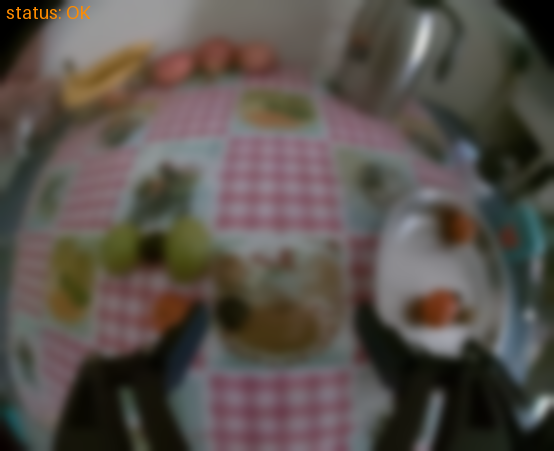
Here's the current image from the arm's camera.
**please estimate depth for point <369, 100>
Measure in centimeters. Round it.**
28 centimetres.

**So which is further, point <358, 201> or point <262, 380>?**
Point <358, 201>.

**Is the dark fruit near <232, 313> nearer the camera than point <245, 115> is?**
Yes.

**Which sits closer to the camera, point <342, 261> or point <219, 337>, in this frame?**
Point <219, 337>.

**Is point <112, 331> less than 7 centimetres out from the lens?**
No.

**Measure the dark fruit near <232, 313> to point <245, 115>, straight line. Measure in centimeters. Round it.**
24 centimetres.

